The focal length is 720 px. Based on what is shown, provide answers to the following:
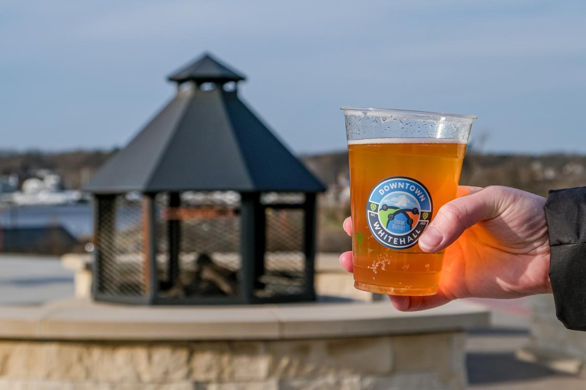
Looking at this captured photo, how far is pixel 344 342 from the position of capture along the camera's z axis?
4395mm

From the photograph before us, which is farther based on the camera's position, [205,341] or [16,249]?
[16,249]

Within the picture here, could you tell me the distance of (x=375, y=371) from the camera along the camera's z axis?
443 centimetres

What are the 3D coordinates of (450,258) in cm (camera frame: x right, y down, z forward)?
(39, 16, 179)

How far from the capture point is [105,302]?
5379 mm

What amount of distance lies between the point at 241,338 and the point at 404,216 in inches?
116

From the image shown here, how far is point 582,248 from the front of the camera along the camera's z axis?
1502 millimetres

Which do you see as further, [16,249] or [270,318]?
[16,249]

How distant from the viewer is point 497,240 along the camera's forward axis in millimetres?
1714

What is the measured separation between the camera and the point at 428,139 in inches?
57.5

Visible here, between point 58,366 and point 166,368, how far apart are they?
628mm

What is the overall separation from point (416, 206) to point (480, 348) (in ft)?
22.9

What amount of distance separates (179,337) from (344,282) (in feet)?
11.2

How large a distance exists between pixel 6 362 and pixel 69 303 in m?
1.19

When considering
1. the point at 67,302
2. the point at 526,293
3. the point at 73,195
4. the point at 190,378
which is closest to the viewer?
the point at 526,293

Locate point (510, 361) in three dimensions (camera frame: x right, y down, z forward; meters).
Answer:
(2.19, 1.68, 7.29)

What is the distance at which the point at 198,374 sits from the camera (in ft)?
13.9

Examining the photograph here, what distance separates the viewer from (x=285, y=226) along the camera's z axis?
679cm

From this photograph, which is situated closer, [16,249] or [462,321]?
[462,321]

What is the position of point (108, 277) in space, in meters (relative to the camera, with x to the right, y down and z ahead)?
(-1.43, 0.64, 5.60)

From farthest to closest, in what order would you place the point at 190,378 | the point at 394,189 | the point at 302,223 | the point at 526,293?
the point at 302,223 > the point at 190,378 > the point at 526,293 > the point at 394,189

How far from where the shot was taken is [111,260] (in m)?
5.61

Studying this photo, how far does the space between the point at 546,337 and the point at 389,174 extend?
21.1 ft
